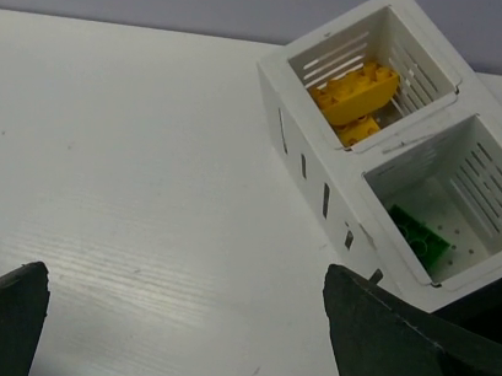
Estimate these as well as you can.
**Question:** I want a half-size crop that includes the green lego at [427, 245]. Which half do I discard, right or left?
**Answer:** Left

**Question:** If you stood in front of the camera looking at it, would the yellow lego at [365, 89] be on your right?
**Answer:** No

